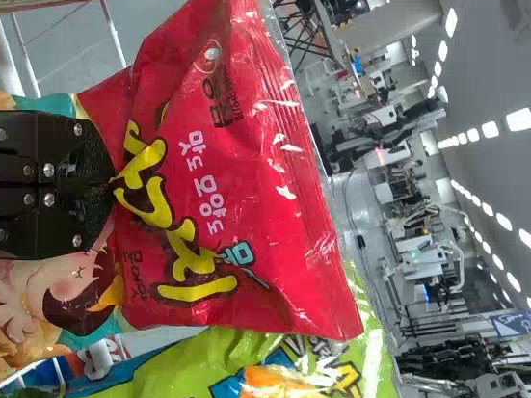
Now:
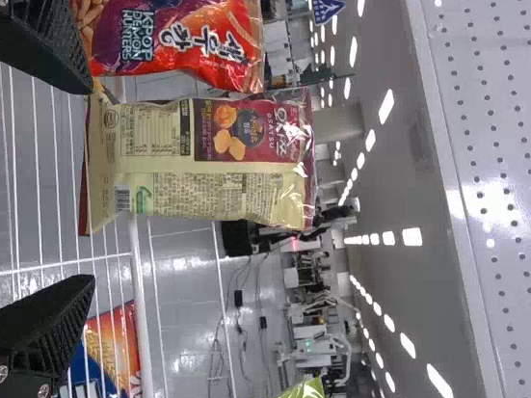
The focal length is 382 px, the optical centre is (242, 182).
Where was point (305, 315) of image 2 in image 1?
[406, 228]
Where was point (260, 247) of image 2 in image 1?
[341, 164]
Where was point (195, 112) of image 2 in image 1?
out of view
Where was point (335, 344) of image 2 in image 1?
[445, 252]
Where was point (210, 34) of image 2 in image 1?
out of view
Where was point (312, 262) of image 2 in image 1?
[405, 174]
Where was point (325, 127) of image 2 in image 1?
[392, 20]
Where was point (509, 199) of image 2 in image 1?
out of view
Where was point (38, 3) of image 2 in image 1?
moved
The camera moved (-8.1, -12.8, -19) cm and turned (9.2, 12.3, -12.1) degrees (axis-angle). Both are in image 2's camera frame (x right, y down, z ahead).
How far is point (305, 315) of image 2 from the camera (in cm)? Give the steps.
Same point in image 1: (406, 228)
Lens distortion: small
Without the rotation = (406, 228) rotated by (-9.2, -12.3, 12.1) degrees = (302, 311)
Parallax in y = 311 - 315 = -4 px, too small to triangulate
Estimated depth: about 635.1 cm
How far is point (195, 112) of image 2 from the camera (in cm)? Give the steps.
Same point in image 1: out of view, so can't triangulate
Estimated depth: about 36.0 cm
